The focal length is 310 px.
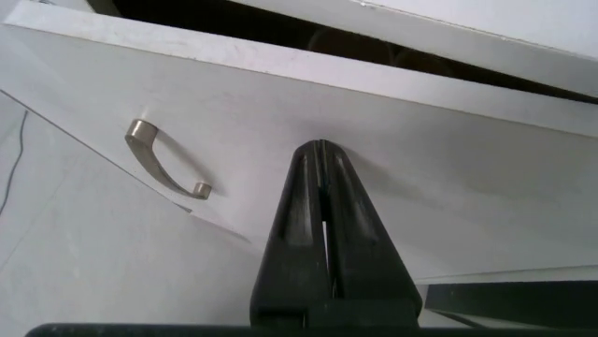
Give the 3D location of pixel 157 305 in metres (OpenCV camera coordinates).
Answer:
(-0.405, 0.404, 0.879)

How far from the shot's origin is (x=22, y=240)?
974 mm

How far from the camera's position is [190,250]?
0.924 metres

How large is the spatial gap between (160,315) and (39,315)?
36.6cm

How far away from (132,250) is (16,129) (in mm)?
704

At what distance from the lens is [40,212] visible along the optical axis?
1004mm

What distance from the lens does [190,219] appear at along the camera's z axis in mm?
948

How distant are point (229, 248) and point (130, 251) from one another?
12.32 inches

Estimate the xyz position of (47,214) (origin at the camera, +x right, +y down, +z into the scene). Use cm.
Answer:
(-82.7, 16.0, 100.0)

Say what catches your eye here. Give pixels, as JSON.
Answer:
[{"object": "curved metal handle", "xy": [150, 163]}]

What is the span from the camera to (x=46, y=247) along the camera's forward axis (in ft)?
3.144

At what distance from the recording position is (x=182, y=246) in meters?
0.929

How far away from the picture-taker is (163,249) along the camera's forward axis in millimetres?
931

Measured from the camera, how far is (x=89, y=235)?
96.3 cm

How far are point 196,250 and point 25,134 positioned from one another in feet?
2.707
